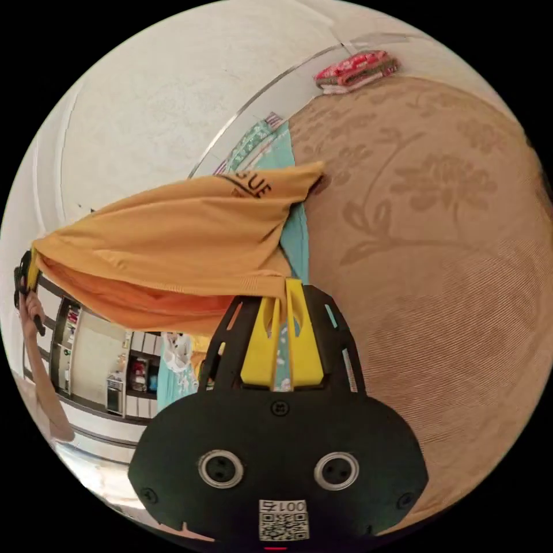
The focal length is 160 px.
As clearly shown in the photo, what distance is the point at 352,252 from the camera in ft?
0.763

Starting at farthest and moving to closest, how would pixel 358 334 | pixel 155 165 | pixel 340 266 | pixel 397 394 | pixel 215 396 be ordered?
pixel 155 165, pixel 340 266, pixel 358 334, pixel 397 394, pixel 215 396

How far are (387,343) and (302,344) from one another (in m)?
0.146

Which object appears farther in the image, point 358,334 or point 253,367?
point 358,334

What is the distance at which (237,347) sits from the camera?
70 millimetres

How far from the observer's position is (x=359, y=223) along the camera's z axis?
0.789ft

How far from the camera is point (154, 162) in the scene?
3.676 ft

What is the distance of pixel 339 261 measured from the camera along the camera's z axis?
242 millimetres

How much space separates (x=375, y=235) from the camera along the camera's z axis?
21.2 cm

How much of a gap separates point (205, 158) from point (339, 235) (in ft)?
5.620

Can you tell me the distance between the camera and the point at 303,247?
1.004 feet

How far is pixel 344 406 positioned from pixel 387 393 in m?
0.153

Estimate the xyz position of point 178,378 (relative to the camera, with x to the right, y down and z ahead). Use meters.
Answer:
(-0.398, 0.386, 0.509)

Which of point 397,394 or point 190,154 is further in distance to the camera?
point 190,154

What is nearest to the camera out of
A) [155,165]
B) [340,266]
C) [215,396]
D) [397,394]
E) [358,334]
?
[215,396]

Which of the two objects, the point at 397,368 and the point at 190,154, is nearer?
the point at 397,368

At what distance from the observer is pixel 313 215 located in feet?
1.081

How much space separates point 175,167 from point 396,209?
77.54 inches

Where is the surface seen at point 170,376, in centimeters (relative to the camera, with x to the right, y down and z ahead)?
(-51.5, 45.1, 59.2)

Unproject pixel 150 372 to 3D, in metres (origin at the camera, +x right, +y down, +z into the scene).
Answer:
(-2.255, 1.603, 2.038)

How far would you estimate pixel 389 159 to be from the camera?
9.13 inches

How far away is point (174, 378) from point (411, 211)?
0.905m

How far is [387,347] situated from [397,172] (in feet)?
0.994
